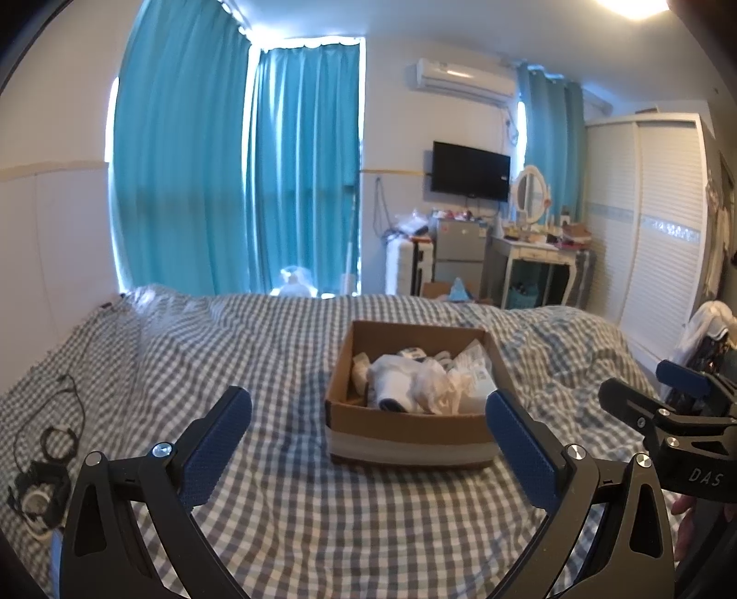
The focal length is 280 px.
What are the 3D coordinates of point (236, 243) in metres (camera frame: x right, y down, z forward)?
(-0.967, -0.501, 1.942)

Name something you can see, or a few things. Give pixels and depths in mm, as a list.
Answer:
- white sock (392, 383): 295 mm
- wipes packet (477, 373): 352 mm
- bed (231, 346): 491 mm
- crumpled pale cloth (438, 385): 280 mm
- cardboard box (406, 431): 274 mm

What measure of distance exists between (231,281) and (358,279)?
1059 mm

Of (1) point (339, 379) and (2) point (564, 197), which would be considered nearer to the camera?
(1) point (339, 379)

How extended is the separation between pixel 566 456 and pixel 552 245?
97.66 inches

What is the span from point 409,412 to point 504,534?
0.19 meters

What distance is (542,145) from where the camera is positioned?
6.240ft

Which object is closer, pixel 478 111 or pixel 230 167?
pixel 230 167

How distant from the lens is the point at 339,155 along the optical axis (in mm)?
2088

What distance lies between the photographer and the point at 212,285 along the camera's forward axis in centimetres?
157.9

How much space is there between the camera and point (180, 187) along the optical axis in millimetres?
1133

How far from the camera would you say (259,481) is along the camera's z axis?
0.27m

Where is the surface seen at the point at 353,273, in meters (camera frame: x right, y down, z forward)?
(-0.105, -0.316, 2.439)

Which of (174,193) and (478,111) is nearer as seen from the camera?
(174,193)

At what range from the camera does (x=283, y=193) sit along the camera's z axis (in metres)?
2.17

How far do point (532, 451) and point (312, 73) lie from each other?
2699mm

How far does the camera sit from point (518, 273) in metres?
2.24

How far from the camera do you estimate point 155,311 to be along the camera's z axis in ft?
1.91
